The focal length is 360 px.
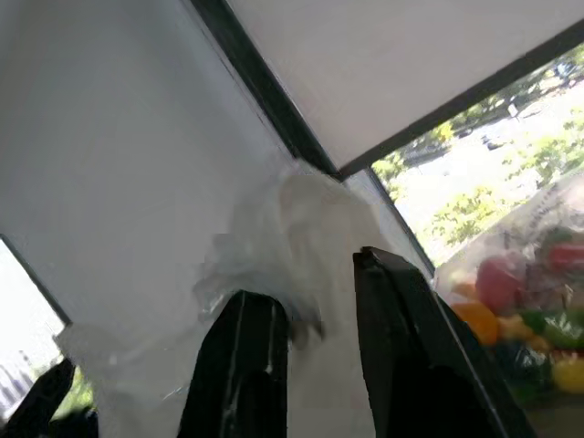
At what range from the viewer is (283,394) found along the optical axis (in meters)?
0.070

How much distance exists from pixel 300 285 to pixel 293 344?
1.7 cm

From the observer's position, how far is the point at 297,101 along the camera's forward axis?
2.648 feet

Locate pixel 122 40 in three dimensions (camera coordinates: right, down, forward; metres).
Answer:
(-0.383, -0.414, 0.828)

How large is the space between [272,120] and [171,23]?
0.316 m

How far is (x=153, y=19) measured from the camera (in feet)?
2.646

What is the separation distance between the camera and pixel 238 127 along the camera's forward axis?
32.72 inches

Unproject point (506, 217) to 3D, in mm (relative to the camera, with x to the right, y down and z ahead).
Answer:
(288, -1, 467)

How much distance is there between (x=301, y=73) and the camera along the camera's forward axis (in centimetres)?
79.5

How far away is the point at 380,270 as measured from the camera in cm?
7.8

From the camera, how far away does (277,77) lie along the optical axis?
803mm

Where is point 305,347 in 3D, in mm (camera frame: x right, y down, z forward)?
(5, 32, 90)

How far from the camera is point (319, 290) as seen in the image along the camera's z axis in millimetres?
93

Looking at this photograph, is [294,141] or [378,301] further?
[294,141]

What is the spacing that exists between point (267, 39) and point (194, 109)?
8.99 inches

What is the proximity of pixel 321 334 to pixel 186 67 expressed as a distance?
0.854 m

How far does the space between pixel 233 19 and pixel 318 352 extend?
0.840m

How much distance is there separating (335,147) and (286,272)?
2.498ft

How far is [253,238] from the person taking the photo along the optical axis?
96 millimetres
